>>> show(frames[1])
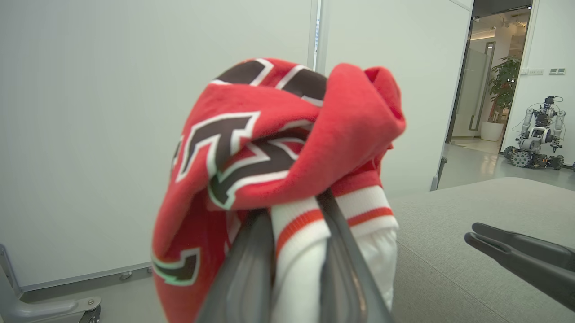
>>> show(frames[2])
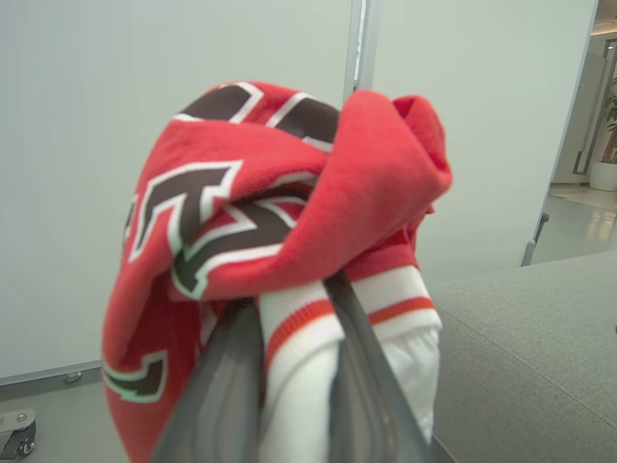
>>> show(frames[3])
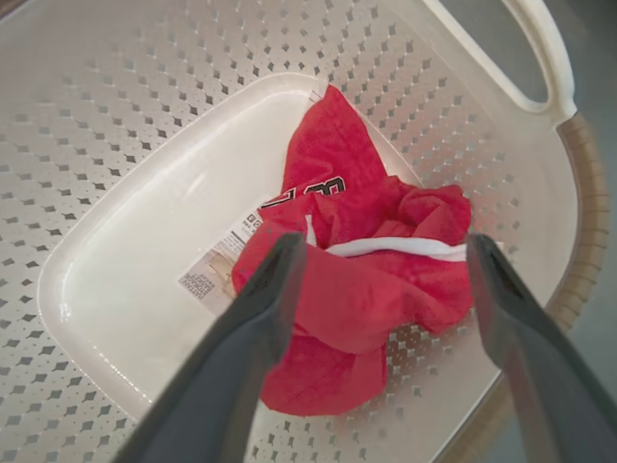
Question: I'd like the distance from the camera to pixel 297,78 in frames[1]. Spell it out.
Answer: nine centimetres

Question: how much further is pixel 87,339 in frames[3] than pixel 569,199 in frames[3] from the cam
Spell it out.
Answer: ten centimetres

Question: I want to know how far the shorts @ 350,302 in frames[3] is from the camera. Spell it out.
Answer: nineteen centimetres

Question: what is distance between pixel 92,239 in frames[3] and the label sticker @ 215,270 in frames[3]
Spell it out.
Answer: eight centimetres

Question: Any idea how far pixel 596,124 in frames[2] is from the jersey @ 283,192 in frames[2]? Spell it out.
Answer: five hundred fifty-four centimetres

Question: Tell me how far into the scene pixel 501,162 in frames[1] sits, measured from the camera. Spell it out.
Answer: three hundred two centimetres

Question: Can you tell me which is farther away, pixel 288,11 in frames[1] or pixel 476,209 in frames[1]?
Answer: pixel 288,11 in frames[1]

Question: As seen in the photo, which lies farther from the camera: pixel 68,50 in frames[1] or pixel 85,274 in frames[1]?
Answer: pixel 85,274 in frames[1]

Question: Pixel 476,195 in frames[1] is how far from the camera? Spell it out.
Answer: seventy-seven centimetres

